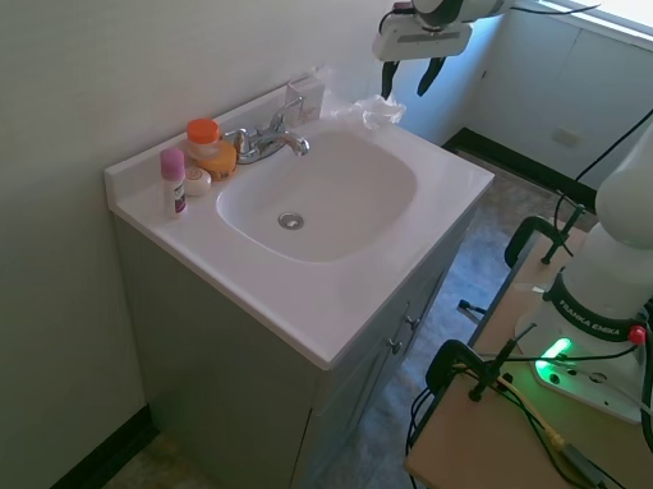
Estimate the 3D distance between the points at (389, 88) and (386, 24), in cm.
14.3
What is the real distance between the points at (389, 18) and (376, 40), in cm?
4.7
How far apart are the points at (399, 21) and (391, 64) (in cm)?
8.7
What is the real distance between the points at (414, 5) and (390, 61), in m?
0.187
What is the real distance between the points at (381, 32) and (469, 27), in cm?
17.8
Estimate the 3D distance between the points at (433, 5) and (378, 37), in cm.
18.2
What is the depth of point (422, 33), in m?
0.936
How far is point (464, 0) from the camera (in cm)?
74.3
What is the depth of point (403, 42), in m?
0.932
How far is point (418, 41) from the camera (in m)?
0.943
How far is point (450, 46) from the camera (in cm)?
98.3
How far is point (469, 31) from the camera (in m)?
0.962
